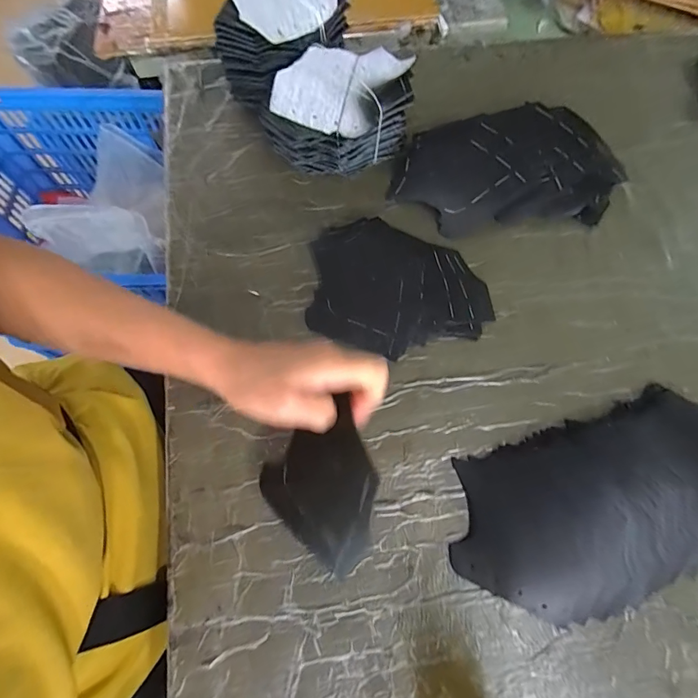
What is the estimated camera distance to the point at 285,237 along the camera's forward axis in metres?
0.438

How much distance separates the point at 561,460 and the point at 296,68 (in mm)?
445

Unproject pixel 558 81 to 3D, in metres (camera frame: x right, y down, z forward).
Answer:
(0.276, -0.352, 0.526)

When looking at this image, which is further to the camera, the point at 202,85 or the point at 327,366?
the point at 202,85

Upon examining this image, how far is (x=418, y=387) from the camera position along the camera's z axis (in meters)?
0.392

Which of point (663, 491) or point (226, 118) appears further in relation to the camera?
point (226, 118)

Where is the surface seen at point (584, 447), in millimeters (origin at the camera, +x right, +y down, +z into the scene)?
(212, 89, 359)

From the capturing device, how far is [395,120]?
430 millimetres

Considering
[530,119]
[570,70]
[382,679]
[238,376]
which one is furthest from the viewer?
[570,70]

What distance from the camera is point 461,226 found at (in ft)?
1.448

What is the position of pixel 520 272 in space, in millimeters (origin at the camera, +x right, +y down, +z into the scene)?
(190, -84, 441)

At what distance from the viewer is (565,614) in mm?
330

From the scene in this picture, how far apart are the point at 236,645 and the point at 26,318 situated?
0.289 m

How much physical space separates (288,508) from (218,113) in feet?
1.511

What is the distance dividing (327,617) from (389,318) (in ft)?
0.857

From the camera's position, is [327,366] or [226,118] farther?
[226,118]

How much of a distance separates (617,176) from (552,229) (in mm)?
85

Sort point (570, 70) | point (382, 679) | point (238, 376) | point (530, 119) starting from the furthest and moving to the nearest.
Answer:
point (570, 70) → point (530, 119) → point (382, 679) → point (238, 376)

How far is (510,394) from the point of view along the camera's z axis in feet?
1.297

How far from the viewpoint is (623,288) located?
1.438 ft

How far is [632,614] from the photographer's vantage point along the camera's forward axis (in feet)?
1.095

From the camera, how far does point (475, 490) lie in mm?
362

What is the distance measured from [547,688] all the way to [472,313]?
0.320m
